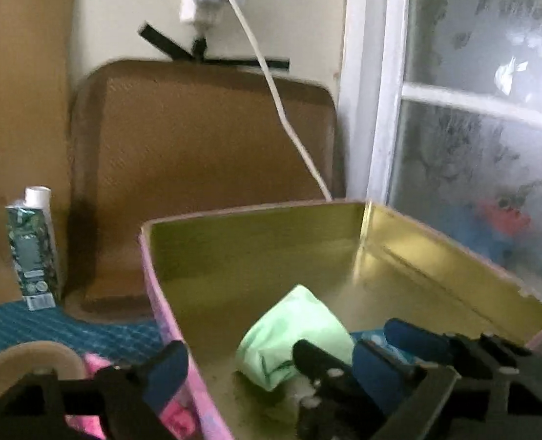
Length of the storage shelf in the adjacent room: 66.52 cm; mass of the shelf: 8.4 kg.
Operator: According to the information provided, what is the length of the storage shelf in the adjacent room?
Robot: 66.52 cm
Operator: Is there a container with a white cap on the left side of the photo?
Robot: Yes, there is.
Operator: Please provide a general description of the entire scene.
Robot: An open box with a yellowish interior occupies the centre and right of the view, with a crumpled pale green item inside it and black gripper parts in the foreground. Behind it stand a large brown panel with rounded corners and a white-framed window, with a white cable hanging in front of the panel. A small container with a white cap stands at the left, near a blue surface.
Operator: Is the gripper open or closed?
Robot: The gripper appears to be open.
Operator: How far would I have to move to get from pixel [484, 279] to the green cloth at [291, 320] in a straight line? Measure in millimeters. Tell me briefly.
Robot: Somewhere around 234 mm.
